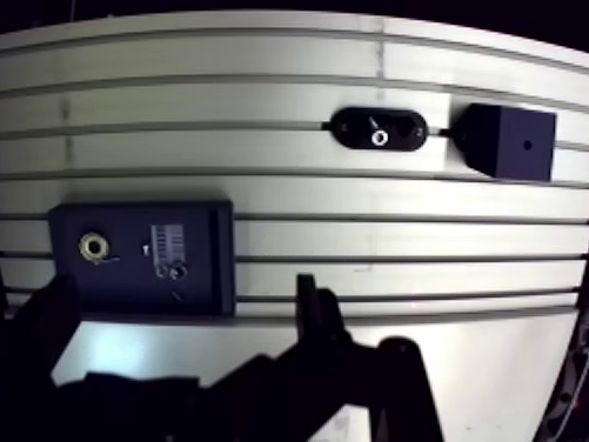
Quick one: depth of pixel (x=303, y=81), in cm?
46.3 cm.

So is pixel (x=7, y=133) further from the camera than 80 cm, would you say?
No.

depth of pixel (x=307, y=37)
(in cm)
44.4 cm.

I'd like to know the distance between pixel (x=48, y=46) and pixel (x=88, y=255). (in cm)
24.7 cm.

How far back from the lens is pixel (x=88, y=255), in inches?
18.5 in.

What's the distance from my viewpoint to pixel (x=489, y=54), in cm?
46.5 cm.

